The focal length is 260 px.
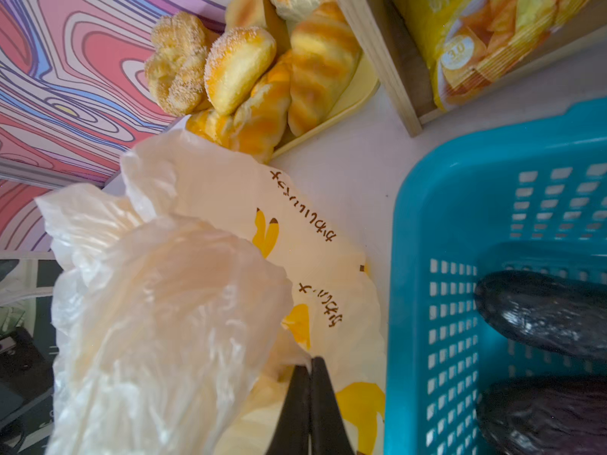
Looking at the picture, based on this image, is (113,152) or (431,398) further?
(113,152)

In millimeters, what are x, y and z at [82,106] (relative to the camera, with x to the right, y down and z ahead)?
(-424, -220, 501)

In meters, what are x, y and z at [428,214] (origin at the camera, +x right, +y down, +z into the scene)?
(0.059, -0.006, 0.118)

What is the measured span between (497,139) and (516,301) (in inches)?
3.52

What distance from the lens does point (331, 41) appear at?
241 millimetres

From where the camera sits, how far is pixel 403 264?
0.12m

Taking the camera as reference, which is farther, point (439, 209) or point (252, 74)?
point (252, 74)

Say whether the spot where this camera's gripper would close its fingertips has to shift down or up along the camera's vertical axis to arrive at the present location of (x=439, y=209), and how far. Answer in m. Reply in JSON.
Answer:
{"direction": "up", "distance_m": 0.058}

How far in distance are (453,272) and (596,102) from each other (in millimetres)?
88

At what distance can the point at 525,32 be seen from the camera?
156mm

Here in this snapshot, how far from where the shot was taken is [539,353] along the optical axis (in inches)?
6.21

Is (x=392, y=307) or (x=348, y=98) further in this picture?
(x=348, y=98)

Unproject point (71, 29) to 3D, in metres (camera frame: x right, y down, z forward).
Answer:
(-0.336, -0.271, 0.377)

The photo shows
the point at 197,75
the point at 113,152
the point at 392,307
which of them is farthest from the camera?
the point at 113,152

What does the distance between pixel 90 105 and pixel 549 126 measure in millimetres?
672

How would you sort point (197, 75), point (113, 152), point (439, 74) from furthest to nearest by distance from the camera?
point (113, 152), point (197, 75), point (439, 74)

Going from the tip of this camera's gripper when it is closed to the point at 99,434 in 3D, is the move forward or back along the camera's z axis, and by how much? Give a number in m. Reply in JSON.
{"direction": "back", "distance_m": 0.028}

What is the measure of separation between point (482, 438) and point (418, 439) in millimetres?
92

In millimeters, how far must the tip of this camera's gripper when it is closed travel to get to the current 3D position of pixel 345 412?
101

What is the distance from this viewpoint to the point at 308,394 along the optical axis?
7.3cm

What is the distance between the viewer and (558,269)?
157 mm

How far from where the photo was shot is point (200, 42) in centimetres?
32.4

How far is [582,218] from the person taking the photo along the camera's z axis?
127 mm

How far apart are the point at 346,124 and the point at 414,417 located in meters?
0.24

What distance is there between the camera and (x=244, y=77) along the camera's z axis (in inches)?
11.16

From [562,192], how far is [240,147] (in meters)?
0.28

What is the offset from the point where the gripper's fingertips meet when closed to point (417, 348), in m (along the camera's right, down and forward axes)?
(0.048, 0.000, 0.016)
